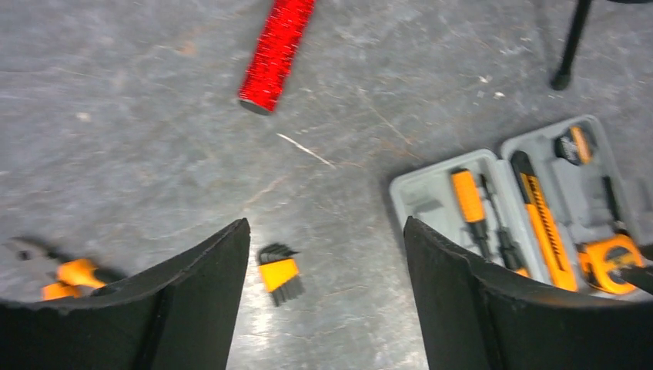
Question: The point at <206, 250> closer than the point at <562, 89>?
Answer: yes

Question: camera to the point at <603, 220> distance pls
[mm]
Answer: It's roughly 372 millimetres from the lens.

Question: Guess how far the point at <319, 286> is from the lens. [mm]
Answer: I'd estimate 350 millimetres.

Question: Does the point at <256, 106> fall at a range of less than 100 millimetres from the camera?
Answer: no

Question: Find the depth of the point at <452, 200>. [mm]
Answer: Maybe 363 millimetres.

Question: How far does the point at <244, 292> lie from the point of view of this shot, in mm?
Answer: About 343 millimetres.

